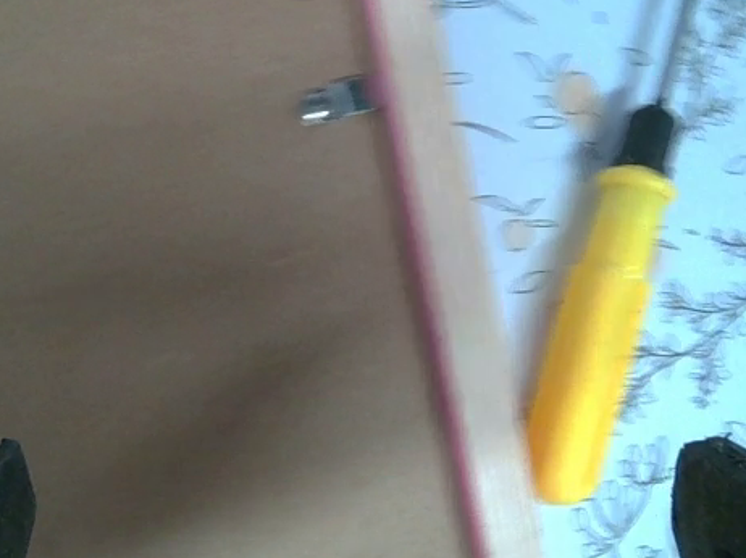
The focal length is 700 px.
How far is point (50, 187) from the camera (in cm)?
13.1
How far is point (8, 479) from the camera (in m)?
0.09
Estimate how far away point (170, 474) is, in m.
0.13
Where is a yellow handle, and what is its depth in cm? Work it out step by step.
Pixel: (596, 328)
Endpoints: (550, 502), (638, 167)
Span in the image = sqrt((638 - 550)^2 + (502 - 167)^2) = 346 px
Physical span ≈ 8.2 cm
Depth = focal length * physical span / span in the image = 700 * 8.2 / 346 = 16.6 cm
